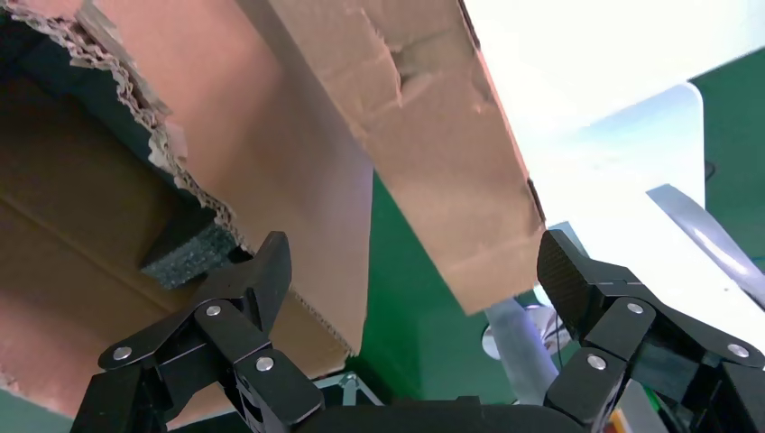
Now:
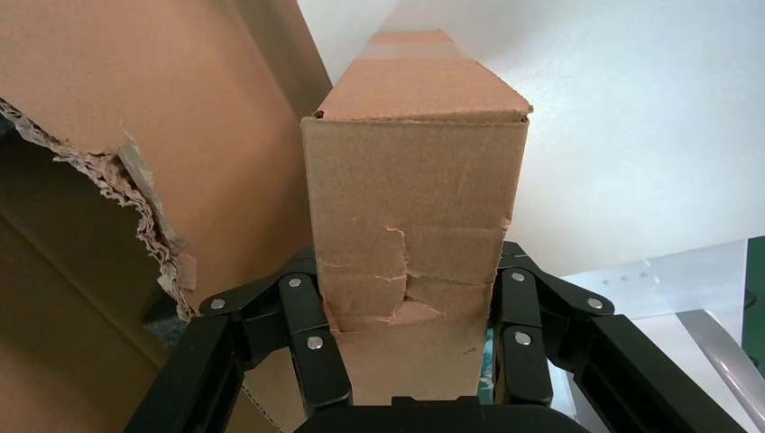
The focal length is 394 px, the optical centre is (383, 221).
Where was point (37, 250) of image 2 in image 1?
[13, 208]
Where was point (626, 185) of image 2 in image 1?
[584, 37]
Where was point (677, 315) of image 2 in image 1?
[647, 193]
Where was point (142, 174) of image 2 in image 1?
[109, 33]
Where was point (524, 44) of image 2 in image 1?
out of view
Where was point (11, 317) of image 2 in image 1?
[5, 272]
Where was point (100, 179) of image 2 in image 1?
[66, 39]
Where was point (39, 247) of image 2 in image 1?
[14, 205]
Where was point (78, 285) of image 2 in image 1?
[66, 238]
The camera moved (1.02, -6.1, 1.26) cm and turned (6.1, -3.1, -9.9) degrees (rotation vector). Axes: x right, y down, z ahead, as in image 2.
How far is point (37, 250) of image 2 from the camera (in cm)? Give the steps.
Same point in image 1: (13, 208)
Lens distortion: small
With the camera's turn undone = (13, 208) rotated by (-6.1, 3.1, 9.9) degrees = (57, 191)
Shift in y = 191 - 250 = -59 px
Pixels from centre = 191 - 221 = -30 px
Depth = (focal length * move down - pixels from centre * move ahead) / shift = (394 * (-6.1) - (-30) * 1.26) / (-59) = (-2403.4 - (-37.8)) / (-59) = -2365.6 / (-59) = 40.1 cm
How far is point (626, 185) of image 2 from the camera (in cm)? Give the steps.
Same point in image 1: (584, 37)
Lens distortion: small
With the camera's turn undone = (584, 37) rotated by (-6.1, 3.1, 9.9) degrees = (628, 119)
Shift in y = 119 - 185 = -66 px
Pixels from centre = 119 - 221 = -102 px
Depth = (focal length * move down - pixels from centre * move ahead) / shift = (394 * (-6.1) - (-102) * 1.26) / (-66) = (-2403.4 - (-128.52)) / (-66) = -2274.88 / (-66) = 34.5 cm
